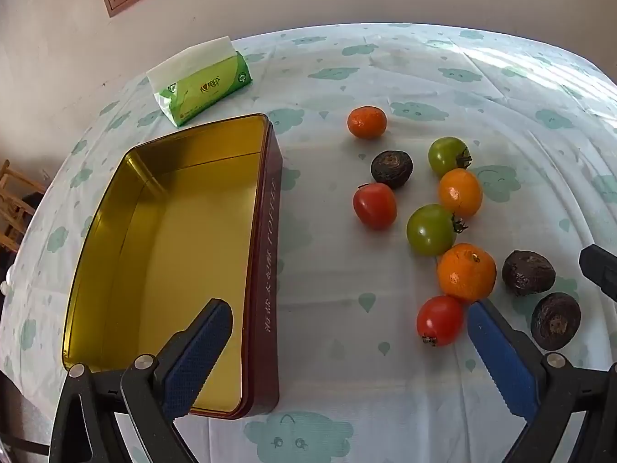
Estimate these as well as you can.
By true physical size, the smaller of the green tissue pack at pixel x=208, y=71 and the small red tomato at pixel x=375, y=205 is the small red tomato.
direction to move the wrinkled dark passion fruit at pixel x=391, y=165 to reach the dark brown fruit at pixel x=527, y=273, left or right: right
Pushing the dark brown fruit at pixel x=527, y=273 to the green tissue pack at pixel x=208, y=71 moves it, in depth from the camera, farther
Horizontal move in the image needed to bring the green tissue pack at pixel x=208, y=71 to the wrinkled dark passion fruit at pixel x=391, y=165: right.
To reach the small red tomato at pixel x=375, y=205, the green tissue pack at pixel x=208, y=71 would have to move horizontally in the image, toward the right.
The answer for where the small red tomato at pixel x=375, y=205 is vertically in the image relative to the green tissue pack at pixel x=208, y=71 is down.
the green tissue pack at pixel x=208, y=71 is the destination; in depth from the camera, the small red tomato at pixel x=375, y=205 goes farther
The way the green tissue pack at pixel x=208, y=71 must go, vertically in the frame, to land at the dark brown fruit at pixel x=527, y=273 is down.
